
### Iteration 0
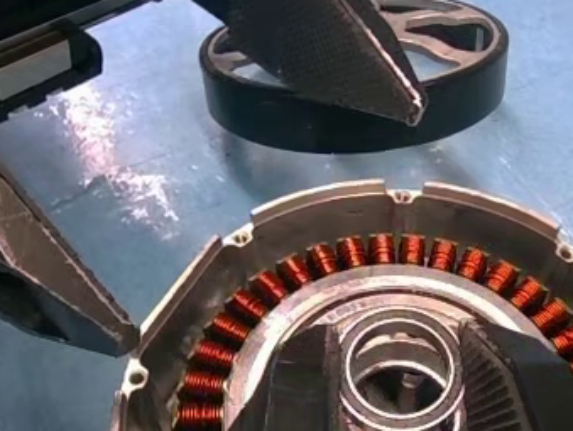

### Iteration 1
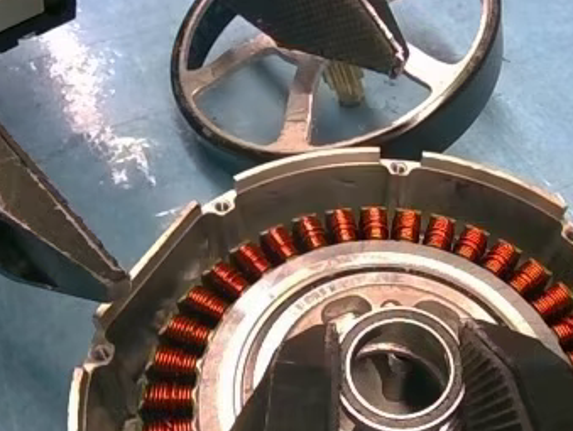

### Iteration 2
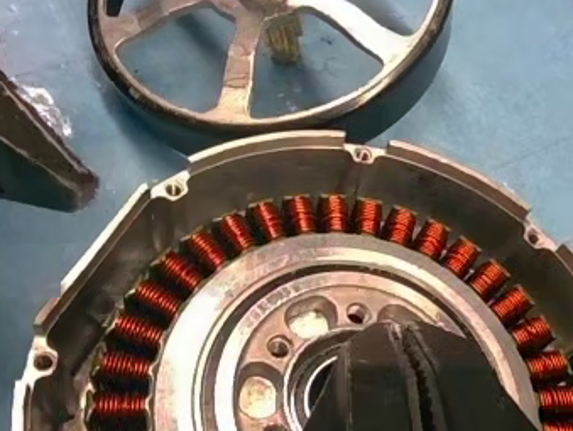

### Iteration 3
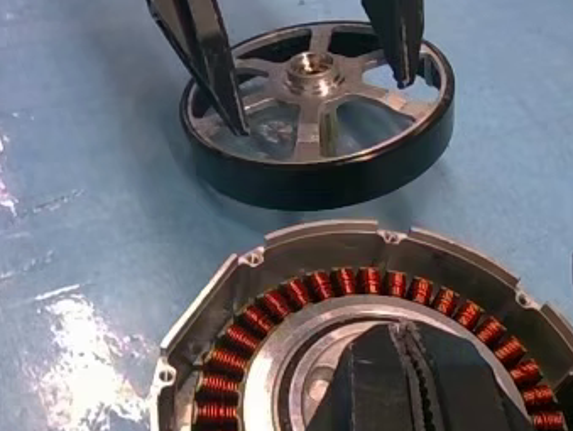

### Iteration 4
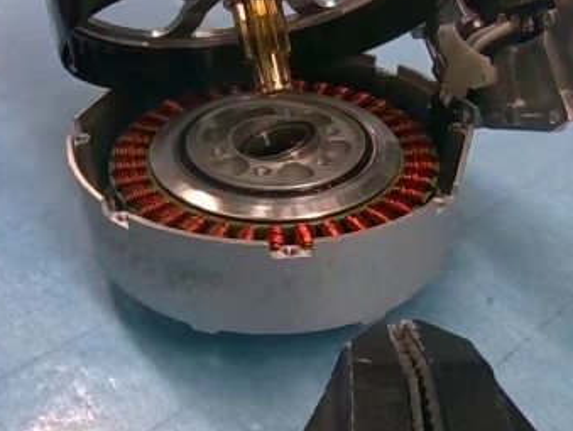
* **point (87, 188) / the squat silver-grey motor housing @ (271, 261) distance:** 4.4 cm
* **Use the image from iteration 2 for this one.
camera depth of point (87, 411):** 10.0 cm
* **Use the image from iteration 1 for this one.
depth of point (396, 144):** 15.0 cm
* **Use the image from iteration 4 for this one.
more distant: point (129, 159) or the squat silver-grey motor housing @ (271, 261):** point (129, 159)
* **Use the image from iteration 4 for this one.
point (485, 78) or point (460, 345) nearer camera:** point (460, 345)
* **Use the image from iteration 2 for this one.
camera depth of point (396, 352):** 8.5 cm
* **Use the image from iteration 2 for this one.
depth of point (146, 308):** 11.0 cm
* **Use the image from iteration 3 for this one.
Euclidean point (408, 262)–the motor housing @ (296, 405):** 5.0 cm
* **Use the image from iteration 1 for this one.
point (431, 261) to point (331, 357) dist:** 4.1 cm
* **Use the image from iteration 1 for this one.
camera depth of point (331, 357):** 8.7 cm
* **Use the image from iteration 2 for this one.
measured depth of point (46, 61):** 17.6 cm
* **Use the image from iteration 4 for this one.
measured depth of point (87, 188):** 14.5 cm
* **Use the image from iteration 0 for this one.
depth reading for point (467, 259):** 13.3 cm
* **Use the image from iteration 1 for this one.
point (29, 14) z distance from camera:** 15.0 cm
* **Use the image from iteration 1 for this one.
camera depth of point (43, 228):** 9.7 cm
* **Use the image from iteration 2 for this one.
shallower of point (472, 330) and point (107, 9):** point (472, 330)
